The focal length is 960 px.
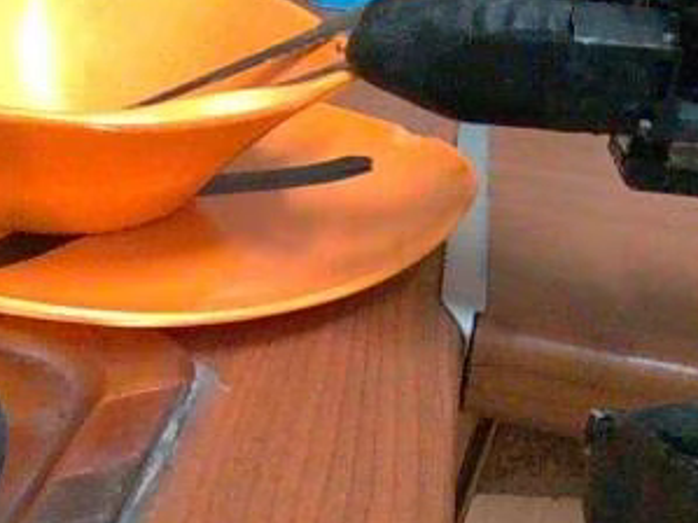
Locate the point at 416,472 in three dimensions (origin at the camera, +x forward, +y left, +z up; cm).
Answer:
(23.0, -1.6, -5.1)

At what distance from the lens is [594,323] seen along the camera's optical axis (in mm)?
315

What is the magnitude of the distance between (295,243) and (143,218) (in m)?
0.050

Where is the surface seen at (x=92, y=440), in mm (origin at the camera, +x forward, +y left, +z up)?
(210, 59, -41)

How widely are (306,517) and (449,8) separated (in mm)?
124

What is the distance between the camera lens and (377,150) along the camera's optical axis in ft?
1.243

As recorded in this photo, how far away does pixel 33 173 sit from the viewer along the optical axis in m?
0.247

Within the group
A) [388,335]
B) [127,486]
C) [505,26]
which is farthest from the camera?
[388,335]

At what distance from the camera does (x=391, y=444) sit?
0.236m

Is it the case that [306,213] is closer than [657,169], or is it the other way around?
[657,169]

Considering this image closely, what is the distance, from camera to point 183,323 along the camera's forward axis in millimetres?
239

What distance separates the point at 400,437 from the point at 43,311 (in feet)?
0.311

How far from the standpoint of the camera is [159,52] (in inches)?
14.15

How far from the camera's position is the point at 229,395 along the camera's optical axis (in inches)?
9.48

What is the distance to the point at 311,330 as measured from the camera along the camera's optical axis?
0.902 ft

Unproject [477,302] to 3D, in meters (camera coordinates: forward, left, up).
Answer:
(0.309, -0.040, -0.014)

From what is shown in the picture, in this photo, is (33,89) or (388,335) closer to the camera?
(388,335)

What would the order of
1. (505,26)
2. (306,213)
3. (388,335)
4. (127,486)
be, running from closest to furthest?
(127,486), (505,26), (388,335), (306,213)

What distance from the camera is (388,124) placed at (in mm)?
388

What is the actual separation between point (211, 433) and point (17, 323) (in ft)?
0.207

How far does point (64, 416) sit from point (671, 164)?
16.0 centimetres

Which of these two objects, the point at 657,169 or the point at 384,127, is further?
the point at 384,127

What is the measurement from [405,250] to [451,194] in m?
0.045
